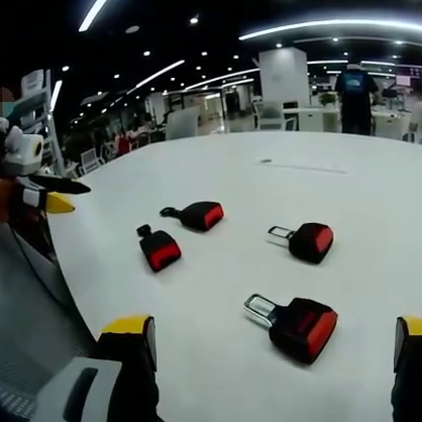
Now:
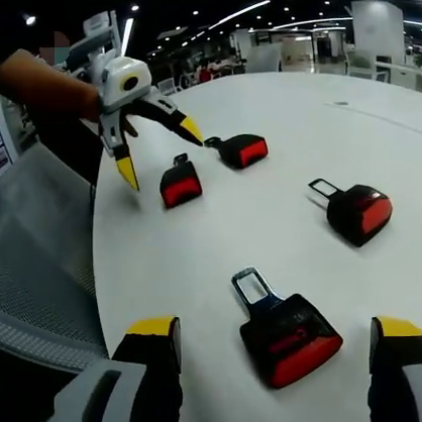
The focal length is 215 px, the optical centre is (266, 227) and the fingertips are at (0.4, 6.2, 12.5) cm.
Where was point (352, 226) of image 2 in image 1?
[310, 251]
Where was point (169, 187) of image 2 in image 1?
[153, 254]
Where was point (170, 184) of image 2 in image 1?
[152, 251]
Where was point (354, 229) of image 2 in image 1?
[312, 253]
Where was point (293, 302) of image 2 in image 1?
[297, 302]
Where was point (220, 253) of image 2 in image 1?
[221, 294]
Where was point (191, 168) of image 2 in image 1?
[165, 235]
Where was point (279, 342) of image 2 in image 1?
[301, 324]
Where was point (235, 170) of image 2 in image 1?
[201, 232]
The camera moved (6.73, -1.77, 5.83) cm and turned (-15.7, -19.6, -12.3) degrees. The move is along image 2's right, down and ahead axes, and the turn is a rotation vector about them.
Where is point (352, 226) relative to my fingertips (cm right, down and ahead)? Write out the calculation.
In image 1: (310, 251)
Lens distortion: too large to triangulate
Depth ~ 16.8 cm
Right of the camera ~ 7.2 cm
Down from the camera ~ 0.0 cm
From the fingertips = (right, down, depth) - fingertips = (7.2, 0.0, 16.8) - (0.4, 6.2, 12.5) = (6.8, -6.2, 4.3) cm
Between the fingers? no
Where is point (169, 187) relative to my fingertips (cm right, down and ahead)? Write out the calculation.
In image 1: (153, 254)
Lens distortion: large, but it has little effect on this depth
Corrected for the turn = (153, 254) rotated by (15.7, 19.6, 12.3) degrees = (237, 180)
Disparity in x = 237 - 169 = 68 px
Pixels from centre = 237 - 266 = -29 px
Depth = (focal length * move right - pixels from centre * move ahead) / disparity = (215 * 6.73 - (-29) * 5.83) / 68 = (1446.95 - (-169.07)) / 68 = 1616.02 / 68 = 23.8 cm
Right of the camera ~ -11.8 cm
Down from the camera ~ -4.8 cm
From the fingertips = (right, down, depth) - fingertips = (-11.8, -4.8, 23.8) - (0.4, 6.2, 12.5) = (-12.2, -11.0, 11.3) cm
Between the fingers? no
